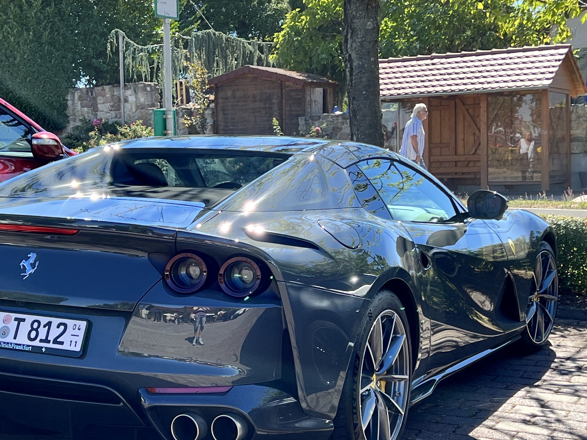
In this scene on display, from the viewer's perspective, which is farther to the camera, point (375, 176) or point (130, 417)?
point (375, 176)

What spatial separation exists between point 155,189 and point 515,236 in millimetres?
2652

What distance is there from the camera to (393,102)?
22.6 meters

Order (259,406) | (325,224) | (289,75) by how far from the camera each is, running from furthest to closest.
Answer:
(289,75) → (325,224) → (259,406)

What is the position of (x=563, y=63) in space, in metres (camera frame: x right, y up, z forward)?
(6.68, 3.89, 22.44)

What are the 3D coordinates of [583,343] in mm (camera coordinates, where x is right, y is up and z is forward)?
(2148, -921, 6679)

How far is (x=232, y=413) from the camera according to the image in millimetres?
3066

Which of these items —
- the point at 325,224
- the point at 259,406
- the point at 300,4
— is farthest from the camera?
the point at 300,4

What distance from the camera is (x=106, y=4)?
36128 mm

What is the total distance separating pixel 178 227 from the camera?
320cm

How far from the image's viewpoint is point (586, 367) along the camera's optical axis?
5.88 meters

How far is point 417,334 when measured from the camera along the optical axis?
4.12 metres

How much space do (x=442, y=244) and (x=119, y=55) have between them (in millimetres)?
32074

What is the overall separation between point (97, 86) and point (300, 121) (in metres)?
11.1

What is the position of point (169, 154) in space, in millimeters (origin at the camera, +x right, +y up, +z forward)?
(-623, 330, 4410)

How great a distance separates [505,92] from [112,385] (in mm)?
19577

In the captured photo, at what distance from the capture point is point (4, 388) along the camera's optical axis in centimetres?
321

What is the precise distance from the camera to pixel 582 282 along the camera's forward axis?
7964 mm

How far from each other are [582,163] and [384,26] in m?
12.3

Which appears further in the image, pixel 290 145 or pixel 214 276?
pixel 290 145

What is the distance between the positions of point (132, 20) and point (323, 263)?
34832 mm

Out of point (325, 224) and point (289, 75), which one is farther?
point (289, 75)

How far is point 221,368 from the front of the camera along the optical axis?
10.2 feet
